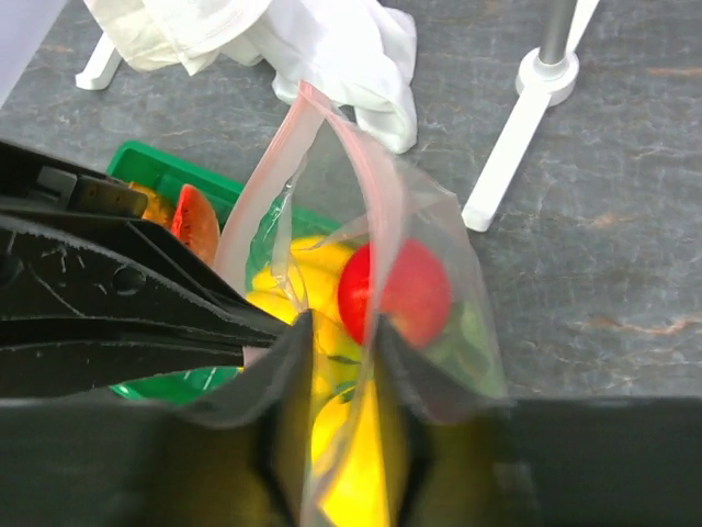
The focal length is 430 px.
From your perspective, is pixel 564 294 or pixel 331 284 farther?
pixel 564 294

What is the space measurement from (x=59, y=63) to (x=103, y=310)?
723mm

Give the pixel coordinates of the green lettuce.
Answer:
(466, 329)

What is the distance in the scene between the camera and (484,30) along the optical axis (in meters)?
0.490

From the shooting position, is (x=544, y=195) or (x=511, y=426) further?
(x=544, y=195)

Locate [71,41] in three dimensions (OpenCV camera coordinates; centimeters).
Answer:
(-42.5, -34.2, 64.9)

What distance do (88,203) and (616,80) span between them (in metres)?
0.504

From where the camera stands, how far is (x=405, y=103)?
0.457m

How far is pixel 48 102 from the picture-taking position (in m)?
0.631

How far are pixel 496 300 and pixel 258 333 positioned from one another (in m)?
0.321

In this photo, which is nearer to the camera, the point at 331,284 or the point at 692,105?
the point at 331,284

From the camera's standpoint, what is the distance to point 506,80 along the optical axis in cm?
47.0

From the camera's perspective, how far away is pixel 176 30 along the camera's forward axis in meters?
0.255

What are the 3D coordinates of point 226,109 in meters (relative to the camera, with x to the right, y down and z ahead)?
(-0.158, -0.200, 0.550)

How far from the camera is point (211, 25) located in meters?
0.253

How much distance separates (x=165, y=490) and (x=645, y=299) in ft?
1.500

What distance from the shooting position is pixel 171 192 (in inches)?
20.87

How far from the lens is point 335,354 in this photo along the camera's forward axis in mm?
351
